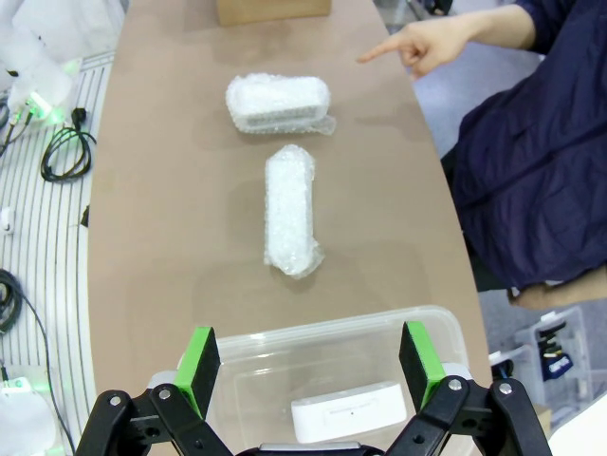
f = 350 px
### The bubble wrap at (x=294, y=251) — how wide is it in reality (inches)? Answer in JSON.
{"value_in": 2.2}

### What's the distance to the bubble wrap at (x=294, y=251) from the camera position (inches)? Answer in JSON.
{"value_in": 16.1}

